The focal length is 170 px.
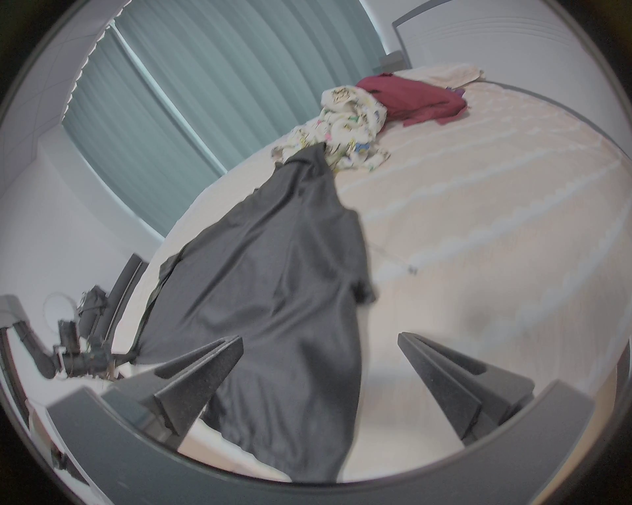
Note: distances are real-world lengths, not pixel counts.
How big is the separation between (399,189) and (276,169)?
287 mm

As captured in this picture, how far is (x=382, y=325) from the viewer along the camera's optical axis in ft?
0.370

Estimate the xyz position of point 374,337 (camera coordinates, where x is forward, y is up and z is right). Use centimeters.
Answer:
(11.1, -6.0, 4.2)

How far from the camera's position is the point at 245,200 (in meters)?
0.342

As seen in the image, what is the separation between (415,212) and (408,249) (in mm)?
49

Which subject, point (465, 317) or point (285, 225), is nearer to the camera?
point (465, 317)

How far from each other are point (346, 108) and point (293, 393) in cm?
45.0

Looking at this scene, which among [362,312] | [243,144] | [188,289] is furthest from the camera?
[243,144]

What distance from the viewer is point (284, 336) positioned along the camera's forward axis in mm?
136

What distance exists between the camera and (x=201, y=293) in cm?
24.5

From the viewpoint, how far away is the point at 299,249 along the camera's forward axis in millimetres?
193

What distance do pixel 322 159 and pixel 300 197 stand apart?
0.075 m

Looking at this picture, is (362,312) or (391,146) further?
(391,146)

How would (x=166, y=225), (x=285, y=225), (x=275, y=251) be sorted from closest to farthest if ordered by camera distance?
(x=275, y=251), (x=285, y=225), (x=166, y=225)

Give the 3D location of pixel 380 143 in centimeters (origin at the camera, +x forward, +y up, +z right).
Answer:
(29.9, 22.2, 13.2)

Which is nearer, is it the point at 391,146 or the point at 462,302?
the point at 462,302

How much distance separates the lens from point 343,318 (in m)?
0.123

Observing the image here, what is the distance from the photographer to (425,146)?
22.4 cm

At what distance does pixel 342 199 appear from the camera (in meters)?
0.230

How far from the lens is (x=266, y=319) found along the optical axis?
15.7 centimetres

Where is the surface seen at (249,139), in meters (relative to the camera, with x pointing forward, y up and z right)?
(1.300, 1.018, -0.596)

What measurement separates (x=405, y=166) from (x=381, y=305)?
8.11 inches

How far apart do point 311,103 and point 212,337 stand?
1.631m
